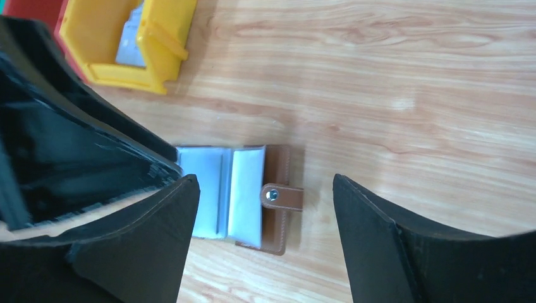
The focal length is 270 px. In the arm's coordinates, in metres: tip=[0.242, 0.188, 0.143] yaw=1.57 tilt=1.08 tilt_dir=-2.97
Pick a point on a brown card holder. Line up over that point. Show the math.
Brown card holder: pixel (282, 197)
Spot straight below the gripper: (294, 188)
Error right in the image ≈ -0.010 m
Error up in the image ≈ -0.007 m
Image right, in the arm's axes = (cos(yaw), sin(yaw)) = (cos(1.57), sin(1.57)) = (0.001, 1.000)
Image up, in the arm's axes = (-sin(yaw), cos(yaw)) = (-1.000, 0.001)
Move = error right × image right + error up × image up = -0.010 × (0.001, 1.000) + (-0.007) × (-1.000, 0.001) = (0.007, -0.010) m
Goal = tip + move = (0.242, 0.188) + (0.007, -0.010) = (0.249, 0.178) m
Length of the move = √(0.007² + (-0.010)²) = 0.012 m
Lined up already (within 0.02 m)? 0.012 < 0.02, so yes
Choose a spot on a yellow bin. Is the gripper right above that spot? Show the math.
Yellow bin: pixel (95, 18)
Spot straight below the gripper: (294, 188)
Error right in the image ≈ -0.237 m
Error up in the image ≈ 0.209 m
Image right, in the arm's axes = (cos(yaw), sin(yaw)) = (cos(1.57), sin(1.57)) = (0.001, 1.000)
Image up, in the arm's axes = (-sin(yaw), cos(yaw)) = (-1.000, 0.001)
Move = error right × image right + error up × image up = -0.237 × (0.001, 1.000) + 0.209 × (-1.000, 0.001) = (-0.209, -0.237) m
Goal = tip + move = (0.242, 0.188) + (-0.209, -0.237) = (0.033, -0.049) m
Length of the move = √((-0.209)² + (-0.237)²) = 0.316 m
Lined up (within 0.02 m)? 0.316 ≥ 0.02, so no
